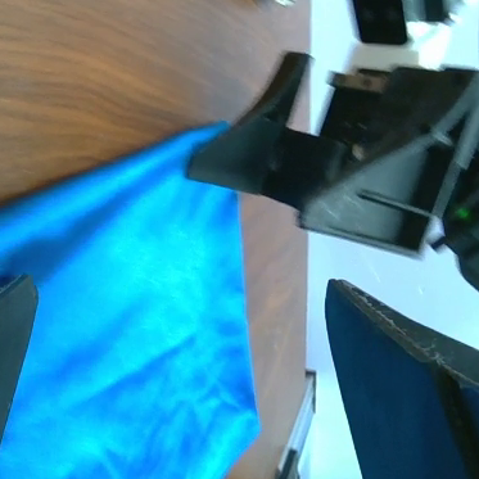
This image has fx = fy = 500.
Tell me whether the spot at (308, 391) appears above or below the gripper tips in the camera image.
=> below
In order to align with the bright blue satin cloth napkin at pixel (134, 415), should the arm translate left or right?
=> left
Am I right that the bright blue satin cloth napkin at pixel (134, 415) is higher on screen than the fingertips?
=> no
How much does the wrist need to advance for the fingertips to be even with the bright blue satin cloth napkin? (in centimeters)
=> 0.7
